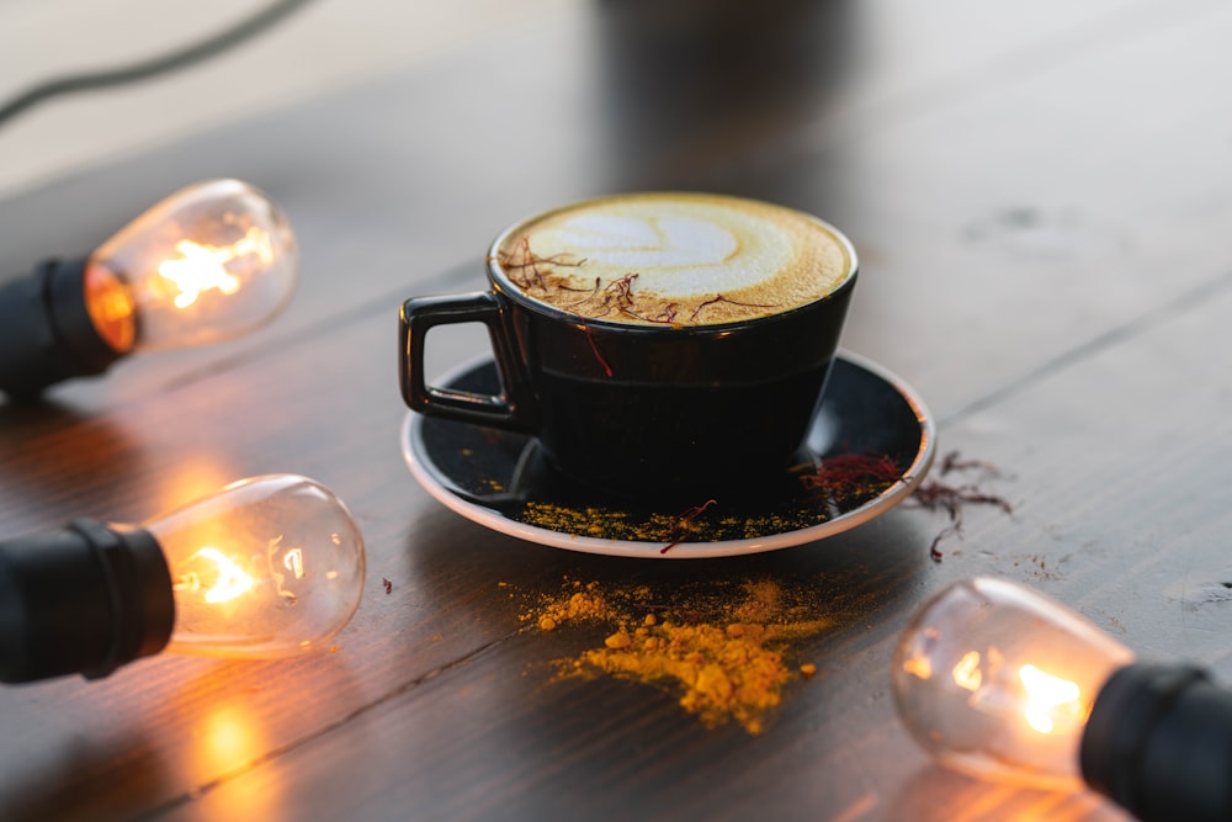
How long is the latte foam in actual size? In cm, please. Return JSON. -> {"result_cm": 9.8}
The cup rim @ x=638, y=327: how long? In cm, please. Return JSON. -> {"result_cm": 9.9}
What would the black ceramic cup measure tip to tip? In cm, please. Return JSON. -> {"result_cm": 11.2}
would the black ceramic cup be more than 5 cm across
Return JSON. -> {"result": true}
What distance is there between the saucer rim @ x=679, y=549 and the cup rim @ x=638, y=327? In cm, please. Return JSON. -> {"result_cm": 5.8}
